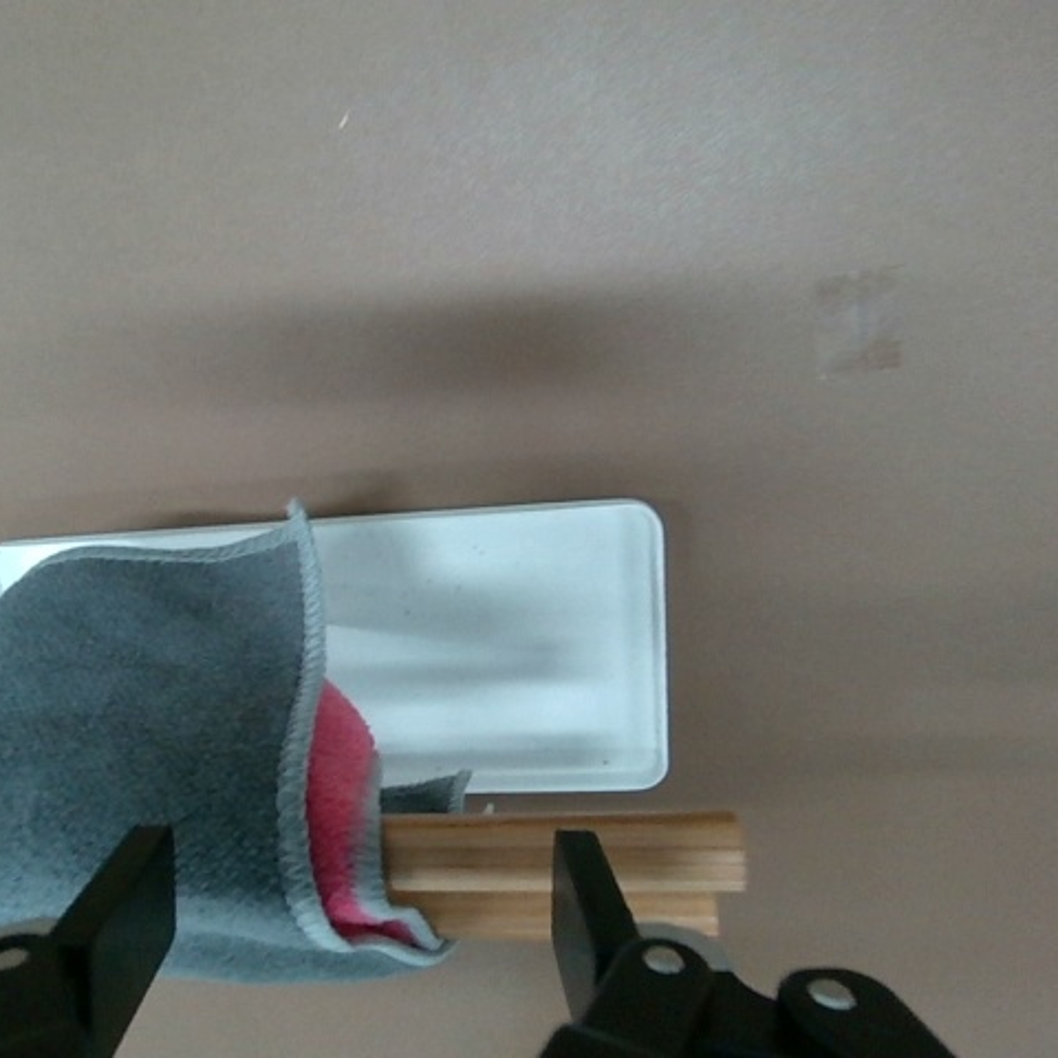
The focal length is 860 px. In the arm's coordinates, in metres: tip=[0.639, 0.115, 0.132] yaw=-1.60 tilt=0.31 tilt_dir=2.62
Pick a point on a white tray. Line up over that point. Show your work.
White tray: pixel (494, 633)
Spot straight below the gripper: (369, 841)
Gap right in the image: about 0.017 m
Gap up in the image: about -0.021 m (measured parallel to the ground, though from here the point appears above the landing spot)
Image right, in the arm's axes = (cos(yaw), sin(yaw)) = (cos(-1.60), sin(-1.60)) = (-0.029, -1.000)
Image up, in the arm's axes = (-sin(yaw), cos(yaw)) = (1.000, -0.029)
Move = gap right * image right + gap up * image up = 0.017 * (-0.029, -1.000) + (-0.021) * (1.000, -0.029) = (-0.021, -0.016) m
Goal = tip + move = (0.639, 0.115) + (-0.021, -0.016) = (0.618, 0.099) m
Length of the move = sqrt((-0.021)^2 + (-0.016)^2) = 0.026 m
Lined up to begin with (within 0.02 m)? 0.026 >= 0.02, so no
